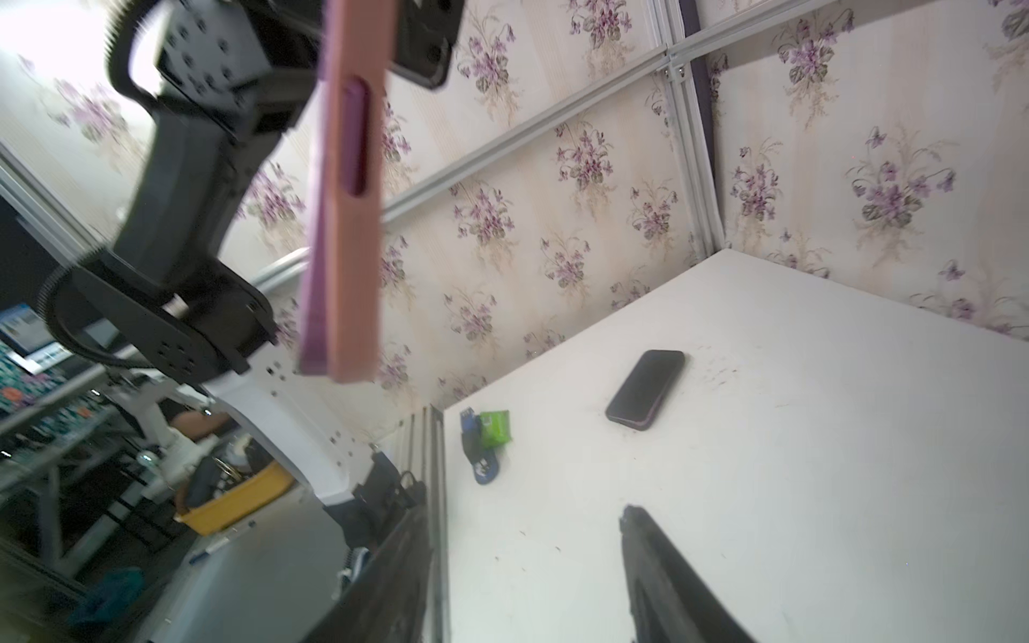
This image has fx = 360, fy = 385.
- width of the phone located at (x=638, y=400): 65 mm.
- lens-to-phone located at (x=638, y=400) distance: 541 mm.
